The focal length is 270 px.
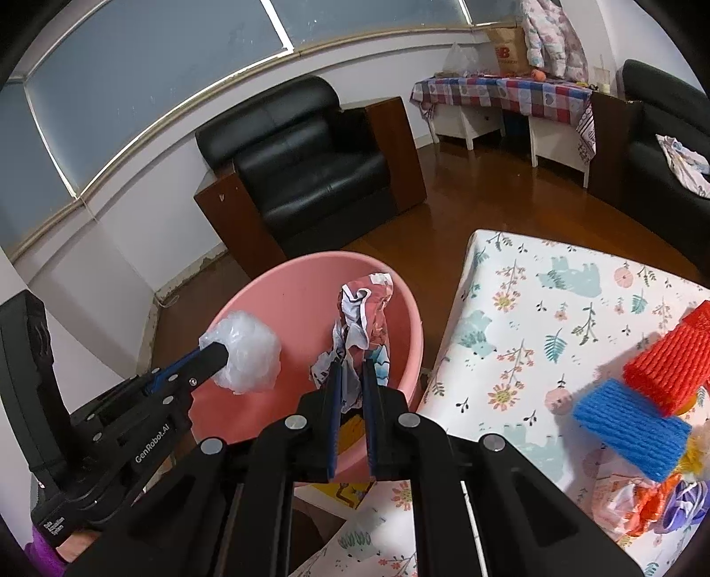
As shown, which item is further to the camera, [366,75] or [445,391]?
[366,75]

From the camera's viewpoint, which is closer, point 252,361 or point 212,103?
point 252,361

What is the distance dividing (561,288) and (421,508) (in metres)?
0.228

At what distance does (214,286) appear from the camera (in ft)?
4.661

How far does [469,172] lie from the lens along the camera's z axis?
133.4 cm

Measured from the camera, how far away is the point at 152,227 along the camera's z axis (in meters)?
1.333

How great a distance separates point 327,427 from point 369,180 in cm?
106.8

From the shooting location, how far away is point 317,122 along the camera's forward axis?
3.942 feet

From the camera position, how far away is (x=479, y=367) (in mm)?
179

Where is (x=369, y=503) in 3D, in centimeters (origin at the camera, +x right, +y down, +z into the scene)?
(1.1, 12.8, 13.8)

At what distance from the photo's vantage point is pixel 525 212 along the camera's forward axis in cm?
97.1

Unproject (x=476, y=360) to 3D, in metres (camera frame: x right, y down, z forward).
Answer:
(0.091, 0.043, 0.182)

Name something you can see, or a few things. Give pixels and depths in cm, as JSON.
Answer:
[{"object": "crumpled wrapper", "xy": [366, 311], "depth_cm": 13.9}]

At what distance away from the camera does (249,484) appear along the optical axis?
5.0cm

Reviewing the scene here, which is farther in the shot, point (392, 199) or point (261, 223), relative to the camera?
point (392, 199)

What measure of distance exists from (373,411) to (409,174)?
3.887 ft

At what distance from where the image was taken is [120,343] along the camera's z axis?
1.006 meters

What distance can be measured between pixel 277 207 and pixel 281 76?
37.29 inches
